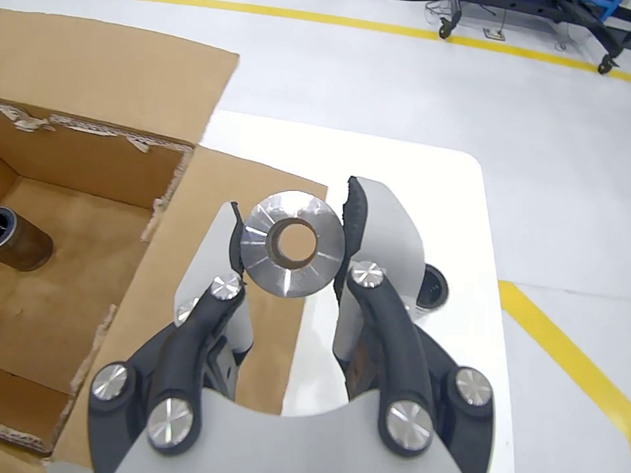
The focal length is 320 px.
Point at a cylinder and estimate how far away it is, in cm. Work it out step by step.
Pixel: (10, 237)
Edge pixels: (0, 261), (22, 217)
Size in pixels = sqrt((22 - 0)**2 + (261 - 217)**2) = 49 px
Actual size ~ 5.2 cm
Depth = focal length * actual size / size in pixels = 320 * 5.2 / 49 = 34.0 cm
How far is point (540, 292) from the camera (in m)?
1.006
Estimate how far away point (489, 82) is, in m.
1.605
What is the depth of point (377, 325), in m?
0.070
